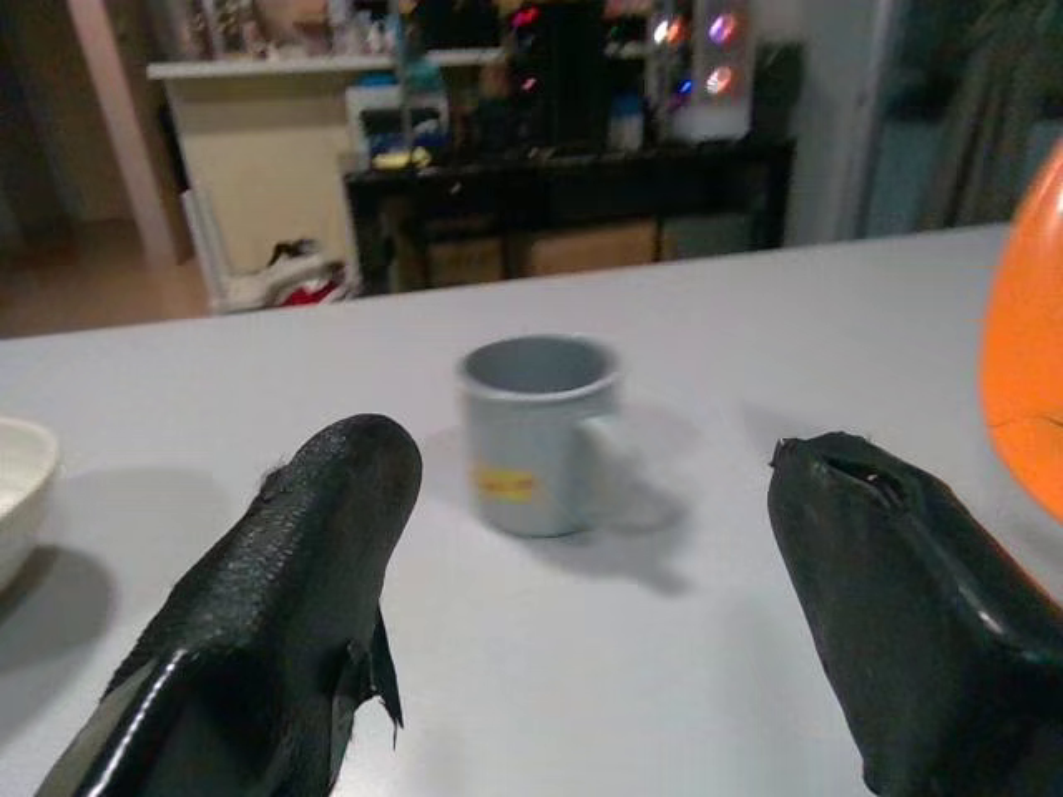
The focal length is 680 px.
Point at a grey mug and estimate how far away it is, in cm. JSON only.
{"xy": [533, 435], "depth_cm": 31.1}
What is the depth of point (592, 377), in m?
0.35
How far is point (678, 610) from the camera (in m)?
0.29
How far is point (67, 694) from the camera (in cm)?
25.7
